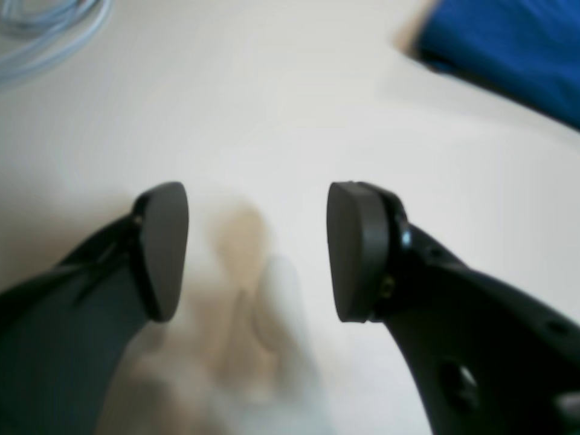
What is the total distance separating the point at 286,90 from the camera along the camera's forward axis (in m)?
0.200

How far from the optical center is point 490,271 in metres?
0.157

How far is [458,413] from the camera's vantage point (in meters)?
0.068

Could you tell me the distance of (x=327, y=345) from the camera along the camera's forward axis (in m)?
0.146

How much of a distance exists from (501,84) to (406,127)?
0.060m

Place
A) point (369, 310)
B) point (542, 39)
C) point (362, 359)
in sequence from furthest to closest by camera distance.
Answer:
point (542, 39) > point (362, 359) > point (369, 310)

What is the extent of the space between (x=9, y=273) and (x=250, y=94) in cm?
16.8

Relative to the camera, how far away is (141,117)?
19.9cm

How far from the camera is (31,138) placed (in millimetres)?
198

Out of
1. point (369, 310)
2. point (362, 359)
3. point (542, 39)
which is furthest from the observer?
point (542, 39)

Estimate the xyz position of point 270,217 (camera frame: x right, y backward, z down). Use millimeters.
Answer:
(-10, -169, 0)

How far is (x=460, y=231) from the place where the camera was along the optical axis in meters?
0.164

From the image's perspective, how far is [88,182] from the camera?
0.183 m

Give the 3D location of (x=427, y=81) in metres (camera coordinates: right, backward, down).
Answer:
(0.079, -0.197, -0.078)

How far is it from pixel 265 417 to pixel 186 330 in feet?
0.169

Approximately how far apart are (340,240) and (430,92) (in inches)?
5.47

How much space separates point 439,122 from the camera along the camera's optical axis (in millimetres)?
186

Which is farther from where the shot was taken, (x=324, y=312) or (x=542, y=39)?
(x=542, y=39)

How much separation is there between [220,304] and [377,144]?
4.63 inches

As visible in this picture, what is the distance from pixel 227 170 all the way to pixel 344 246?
104mm

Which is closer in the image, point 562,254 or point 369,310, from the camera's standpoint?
point 369,310

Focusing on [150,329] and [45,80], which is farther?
[45,80]

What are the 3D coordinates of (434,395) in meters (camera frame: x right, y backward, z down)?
(0.032, -0.076, 0.040)
